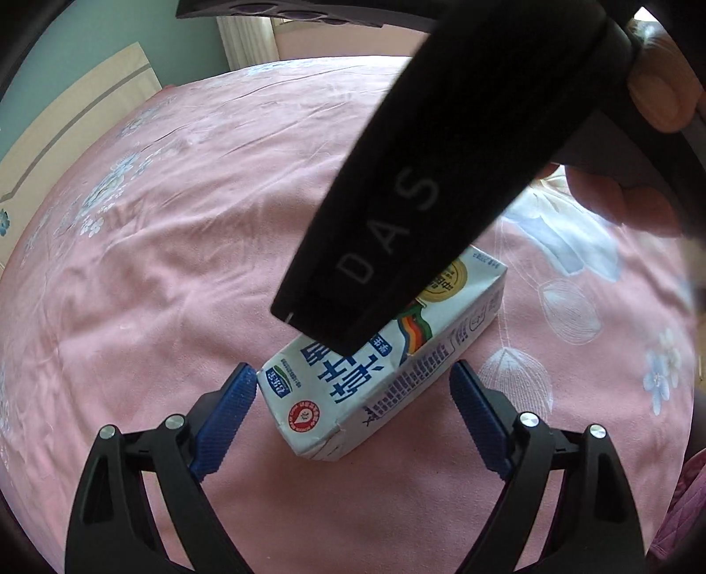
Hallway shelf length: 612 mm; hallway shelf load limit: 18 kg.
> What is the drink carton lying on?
The drink carton is lying on a pink floral bedsheet.
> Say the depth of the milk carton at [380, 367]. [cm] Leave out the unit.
9.7
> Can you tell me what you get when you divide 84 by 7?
Dividing 84 by 7 gives 12.
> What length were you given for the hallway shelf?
612 mm
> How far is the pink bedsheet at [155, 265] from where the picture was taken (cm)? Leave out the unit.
19.7
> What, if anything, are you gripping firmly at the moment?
I don't appear to be gripping anything firmly.
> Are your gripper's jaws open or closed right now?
They are open.
